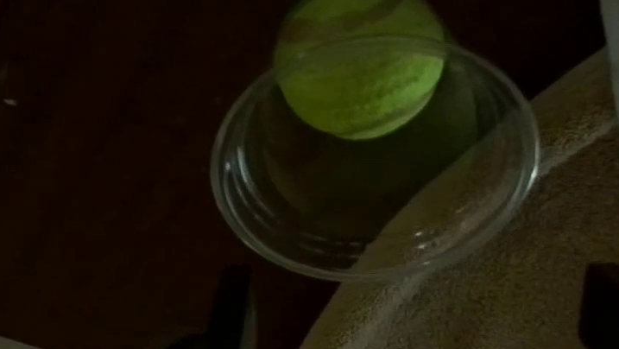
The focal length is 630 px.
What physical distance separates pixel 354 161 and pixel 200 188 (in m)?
0.081

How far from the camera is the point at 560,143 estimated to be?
0.910 feet

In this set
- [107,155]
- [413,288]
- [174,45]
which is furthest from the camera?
[413,288]

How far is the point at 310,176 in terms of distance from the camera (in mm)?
318

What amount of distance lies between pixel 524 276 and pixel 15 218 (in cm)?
28.7

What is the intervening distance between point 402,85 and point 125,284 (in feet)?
0.784

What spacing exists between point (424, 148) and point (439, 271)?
3.46 inches

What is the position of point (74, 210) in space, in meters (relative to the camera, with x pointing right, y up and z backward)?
(-0.126, -0.019, -0.339)

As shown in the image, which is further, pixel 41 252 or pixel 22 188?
pixel 41 252

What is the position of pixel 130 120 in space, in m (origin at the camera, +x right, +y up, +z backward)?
(-0.084, 0.025, -0.299)

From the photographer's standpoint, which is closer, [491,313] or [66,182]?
[66,182]

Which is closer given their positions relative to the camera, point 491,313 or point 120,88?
point 120,88

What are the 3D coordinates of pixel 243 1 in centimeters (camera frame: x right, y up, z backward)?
(-2.7, 7.0, -25.9)

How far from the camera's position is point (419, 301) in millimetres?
377

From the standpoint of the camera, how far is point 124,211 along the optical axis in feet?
1.113

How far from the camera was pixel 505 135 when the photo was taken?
286 mm

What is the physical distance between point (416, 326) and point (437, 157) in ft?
0.433

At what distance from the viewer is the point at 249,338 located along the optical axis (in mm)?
137

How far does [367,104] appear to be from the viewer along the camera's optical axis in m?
0.216

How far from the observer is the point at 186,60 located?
278mm

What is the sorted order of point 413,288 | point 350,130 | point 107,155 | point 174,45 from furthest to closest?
point 413,288 > point 107,155 > point 174,45 > point 350,130

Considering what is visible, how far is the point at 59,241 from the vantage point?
355 millimetres

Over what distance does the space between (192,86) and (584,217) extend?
0.699ft
